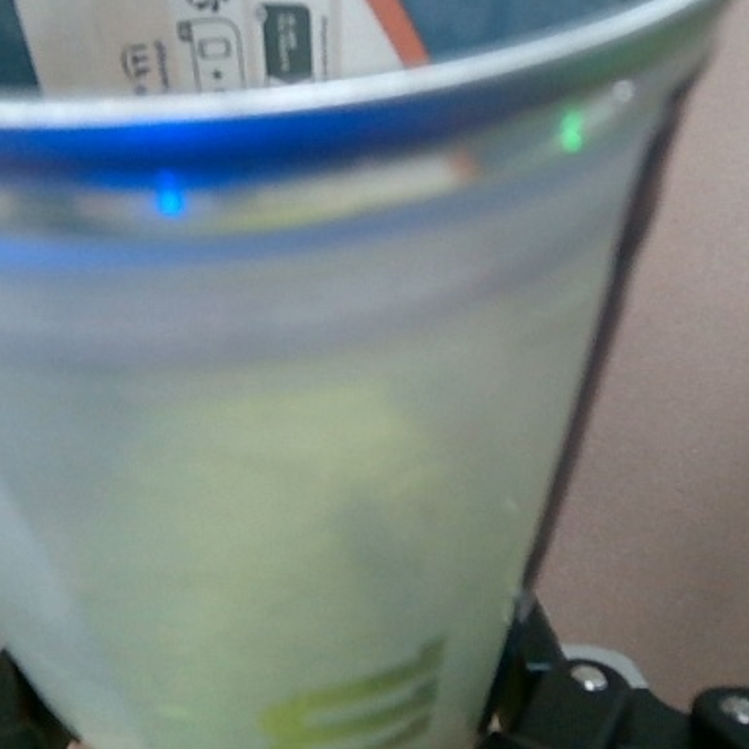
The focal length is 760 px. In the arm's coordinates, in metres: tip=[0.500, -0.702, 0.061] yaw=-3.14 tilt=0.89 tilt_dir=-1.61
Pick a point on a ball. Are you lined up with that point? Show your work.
Ball: pixel (304, 517)
Spot straight below the gripper: (302, 714)
Gap right in the image ≈ 0.002 m
Gap up in the image ≈ -0.031 m, ignoring height (the point only appears above the landing spot because of the viewpoint)
Image right, in the arm's axes = (cos(yaw), sin(yaw)) = (cos(-3.14), sin(-3.14)) = (-1.000, -0.002)
Image up, in the arm's axes = (-sin(yaw), cos(yaw)) = (0.002, -1.000)
Move = gap right × image right + gap up × image up = 0.002 × (-1.000, -0.002) + (-0.031) × (0.002, -1.000) = (-0.002, 0.031) m
New position = tip + move = (0.500, -0.702) + (-0.002, 0.031) = (0.498, -0.671) m
Length of the move = √((-0.002)² + 0.031²) = 0.031 m
Lined up (within 0.02 m)? 0.031 ≥ 0.02, so no
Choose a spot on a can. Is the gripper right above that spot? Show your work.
Can: pixel (264, 245)
Spot straight below the gripper: (302, 714)
Gap right in the image ≈ -0.002 m
Gap up in the image ≈ -0.019 m, ignoring height (the point only appears above the landing spot because of the viewpoint)
Image right, in the arm's axes = (cos(yaw), sin(yaw)) = (cos(-3.14), sin(-3.14)) = (-1.000, -0.002)
Image up, in the arm's axes = (-sin(yaw), cos(yaw)) = (0.002, -1.000)
Move = gap right × image right + gap up × image up = -0.002 × (-1.000, -0.002) + (-0.019) × (0.002, -1.000) = (0.002, 0.019) m
New position = tip + move = (0.500, -0.702) + (0.002, 0.019) = (0.502, -0.683) m
Length of the move = √(0.002² + 0.019²) = 0.019 m
Lined up (within 0.02 m)? 0.019 < 0.02, so yes
